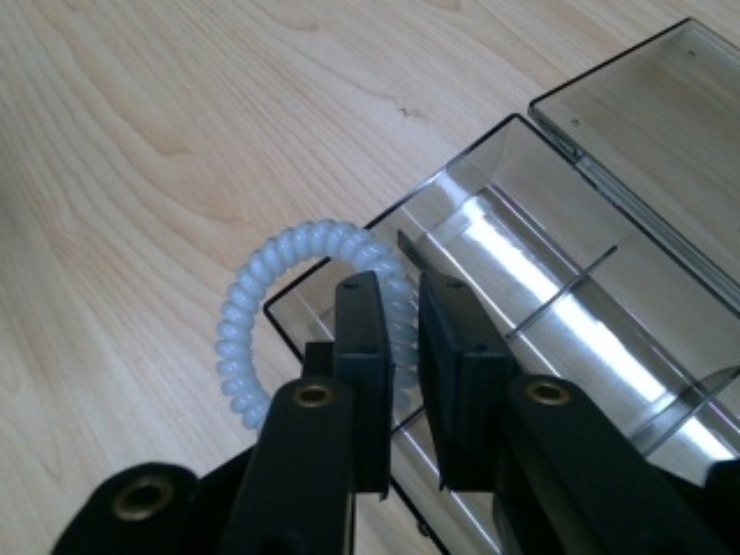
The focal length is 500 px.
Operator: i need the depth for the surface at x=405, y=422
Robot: The camera sees the surface at x=405, y=422 at a depth of 20.7 cm.
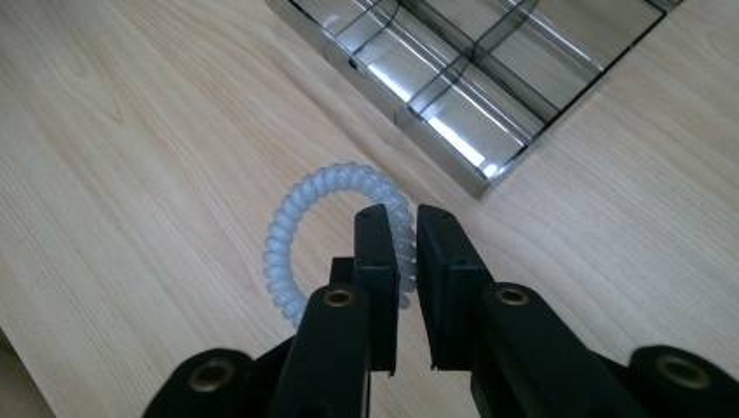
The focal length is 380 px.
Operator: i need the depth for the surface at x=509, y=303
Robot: The camera sees the surface at x=509, y=303 at a depth of 6.7 cm.
